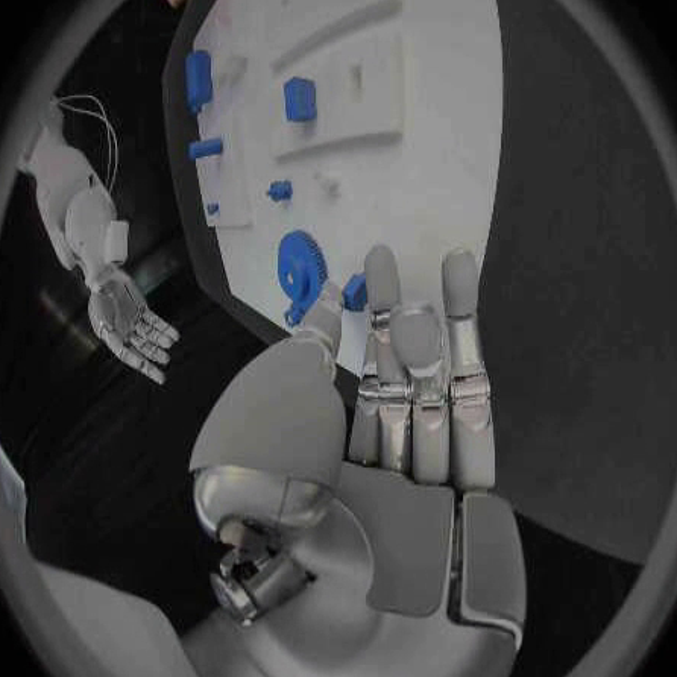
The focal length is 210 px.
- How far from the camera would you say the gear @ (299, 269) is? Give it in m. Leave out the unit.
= 0.171
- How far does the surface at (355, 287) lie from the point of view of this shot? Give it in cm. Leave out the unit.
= 13.9
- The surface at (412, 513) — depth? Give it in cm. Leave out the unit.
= 6.1
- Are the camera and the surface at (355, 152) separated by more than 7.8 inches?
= no
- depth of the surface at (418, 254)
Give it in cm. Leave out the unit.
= 11.8
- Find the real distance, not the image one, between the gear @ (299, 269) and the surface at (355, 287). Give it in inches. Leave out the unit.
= 2.3
